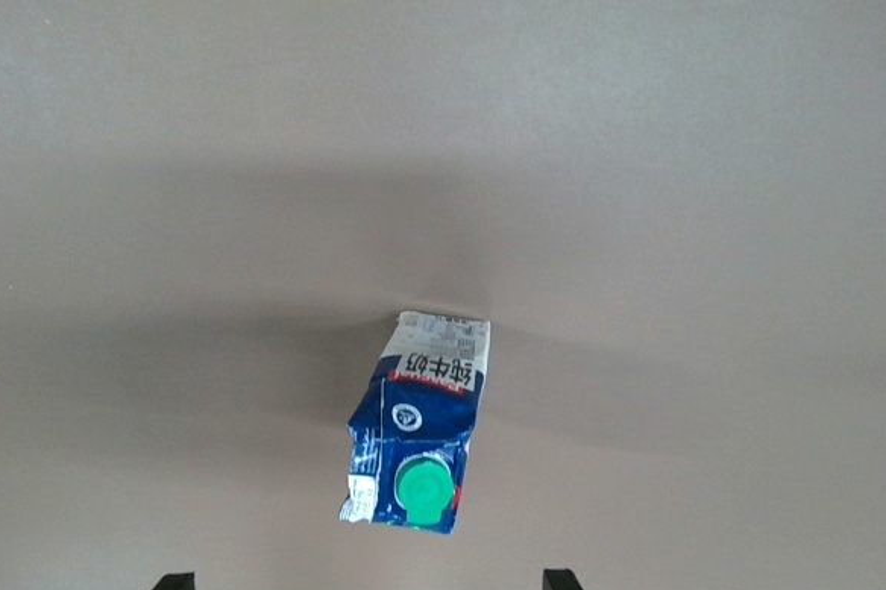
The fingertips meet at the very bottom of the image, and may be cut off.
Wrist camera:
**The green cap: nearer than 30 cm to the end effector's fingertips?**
Yes.

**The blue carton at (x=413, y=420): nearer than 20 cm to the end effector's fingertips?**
Yes.

